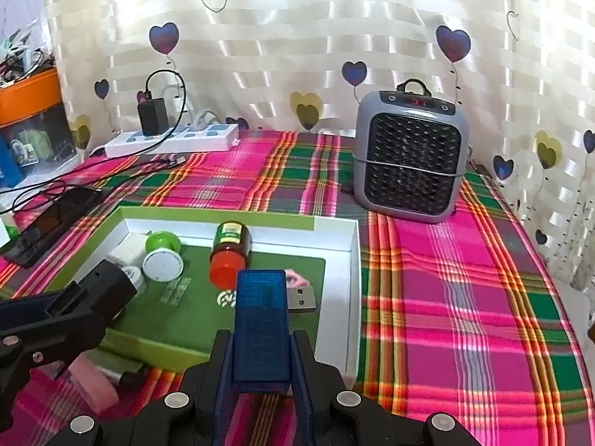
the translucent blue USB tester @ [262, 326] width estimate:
2 centimetres
